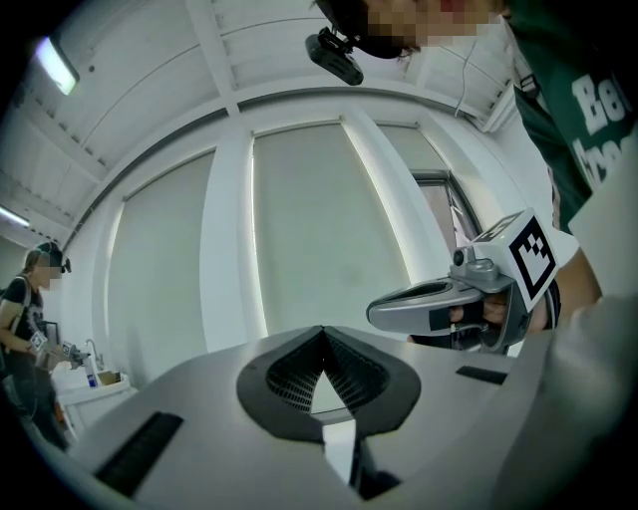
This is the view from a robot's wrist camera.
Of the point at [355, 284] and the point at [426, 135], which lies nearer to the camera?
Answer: the point at [355, 284]
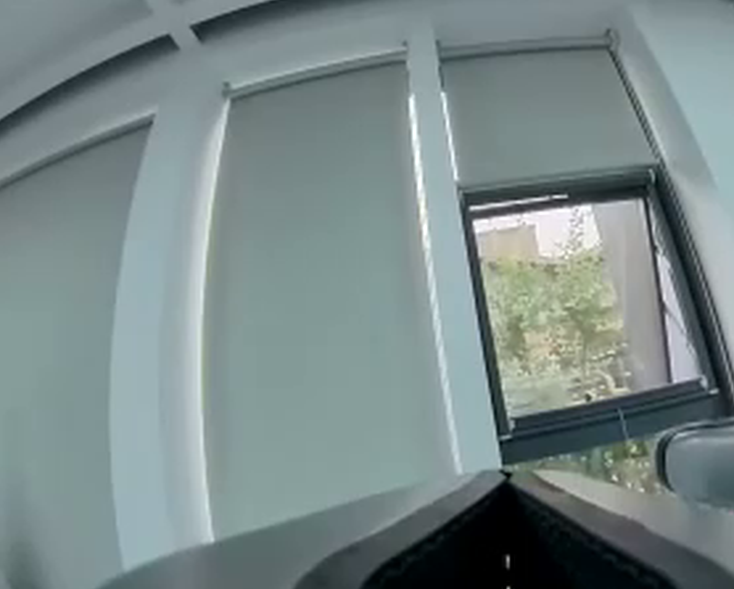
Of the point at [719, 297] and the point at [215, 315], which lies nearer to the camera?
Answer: the point at [719, 297]
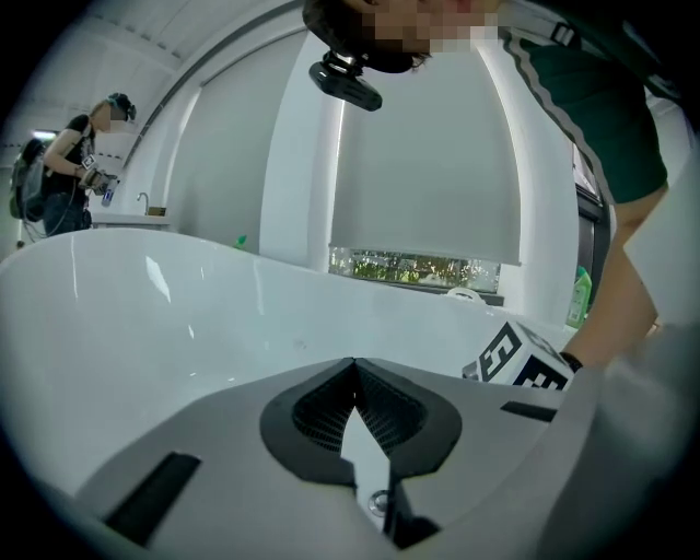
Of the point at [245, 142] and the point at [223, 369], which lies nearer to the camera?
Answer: the point at [223, 369]
